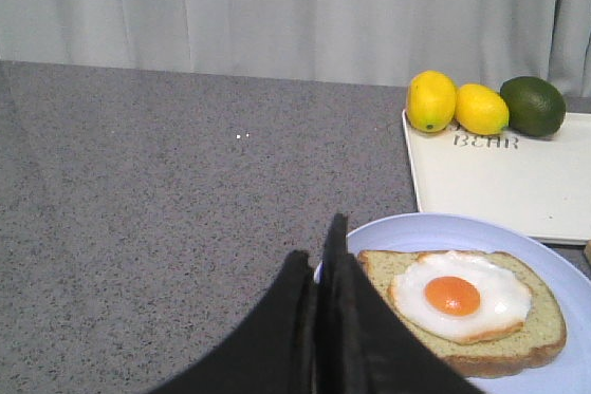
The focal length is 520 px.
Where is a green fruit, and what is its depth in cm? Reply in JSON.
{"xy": [533, 99], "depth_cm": 62.9}
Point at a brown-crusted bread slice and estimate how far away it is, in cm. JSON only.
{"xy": [533, 345], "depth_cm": 36.4}
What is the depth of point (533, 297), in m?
0.403
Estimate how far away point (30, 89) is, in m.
0.718
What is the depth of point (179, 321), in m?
0.397
